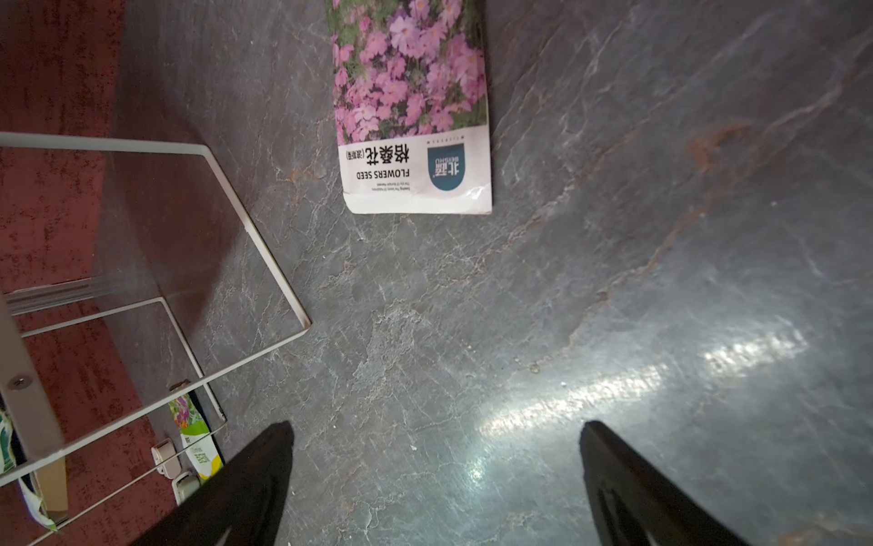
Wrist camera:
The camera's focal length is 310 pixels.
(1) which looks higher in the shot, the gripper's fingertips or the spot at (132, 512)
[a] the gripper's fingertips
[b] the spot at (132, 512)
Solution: a
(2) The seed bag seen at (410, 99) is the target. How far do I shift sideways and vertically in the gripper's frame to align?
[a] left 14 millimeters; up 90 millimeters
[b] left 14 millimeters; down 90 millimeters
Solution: a
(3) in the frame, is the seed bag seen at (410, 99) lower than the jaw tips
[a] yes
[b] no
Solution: b
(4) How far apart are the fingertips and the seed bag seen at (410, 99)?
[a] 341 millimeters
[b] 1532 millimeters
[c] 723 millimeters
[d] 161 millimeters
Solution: d
